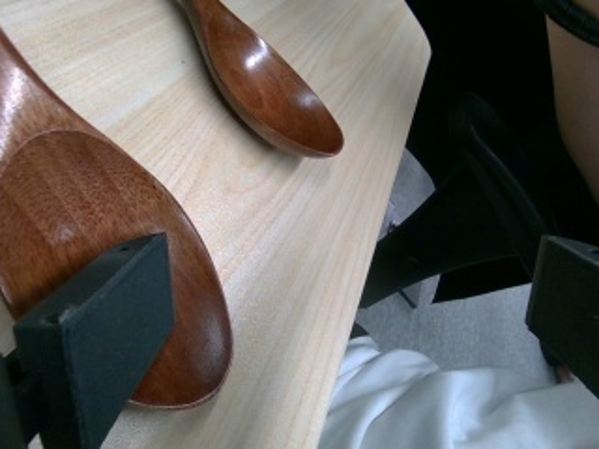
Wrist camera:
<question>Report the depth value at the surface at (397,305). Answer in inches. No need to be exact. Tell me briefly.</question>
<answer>Maybe 48 in.</answer>
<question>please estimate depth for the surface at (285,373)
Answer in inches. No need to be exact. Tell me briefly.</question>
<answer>5 in.</answer>
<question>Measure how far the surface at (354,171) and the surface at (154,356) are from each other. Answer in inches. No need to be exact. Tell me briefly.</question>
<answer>About 5 in, straight-line.</answer>
